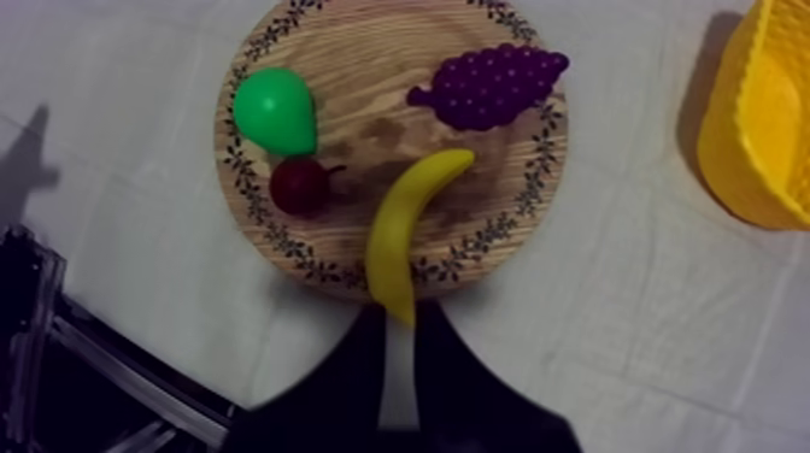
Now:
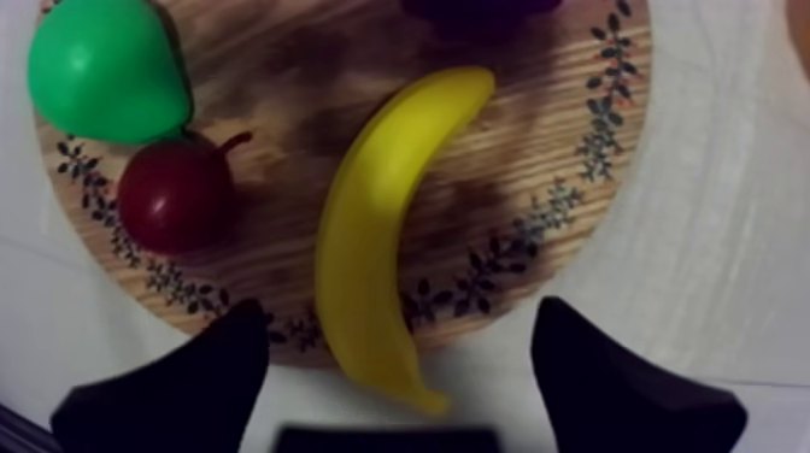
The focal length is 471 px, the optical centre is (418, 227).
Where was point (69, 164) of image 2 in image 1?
[232, 159]
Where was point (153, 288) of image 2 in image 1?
[267, 239]
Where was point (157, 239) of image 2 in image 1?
[291, 200]
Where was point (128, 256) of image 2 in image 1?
[257, 217]
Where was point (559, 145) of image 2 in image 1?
[506, 195]
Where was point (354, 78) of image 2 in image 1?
[405, 148]
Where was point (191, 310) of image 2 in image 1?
[287, 255]
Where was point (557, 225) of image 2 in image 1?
[500, 237]
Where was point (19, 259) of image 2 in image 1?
[172, 210]
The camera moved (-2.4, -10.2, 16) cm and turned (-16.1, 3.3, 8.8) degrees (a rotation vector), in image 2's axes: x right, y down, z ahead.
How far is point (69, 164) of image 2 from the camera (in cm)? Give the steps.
In image 1: (232, 159)
Lens distortion: too large to triangulate
Depth by eye ≈ 18.3 cm
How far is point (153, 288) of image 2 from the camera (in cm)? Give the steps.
In image 1: (267, 239)
Lens distortion: too large to triangulate
Depth by eye ≈ 19.8 cm
